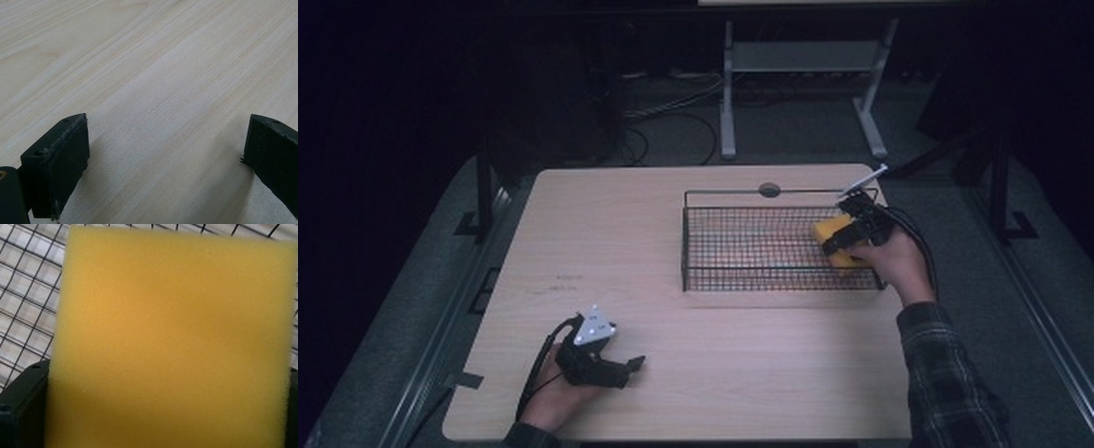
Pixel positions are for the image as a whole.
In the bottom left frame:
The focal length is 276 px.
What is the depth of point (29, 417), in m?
0.070
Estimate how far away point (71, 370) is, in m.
0.079
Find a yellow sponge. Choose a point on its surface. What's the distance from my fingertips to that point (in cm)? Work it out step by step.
Where the fingertips would meet: pixel (152, 370), depth ≈ 11.2 cm
Yellow sponge: pixel (173, 369), depth ≈ 7.6 cm
Forward = object depth - fingertip depth = 7.6 - 11.2 = -3.6 cm
Right of the fingertips ≈ 0.3 cm
Down from the fingertips ≈ -0.2 cm
Straight-line distance = √(forward² + right² + down²) = √((-3.6)² + 0.3² + (-0.2)²) = 3.6 cm
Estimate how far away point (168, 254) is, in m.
0.076
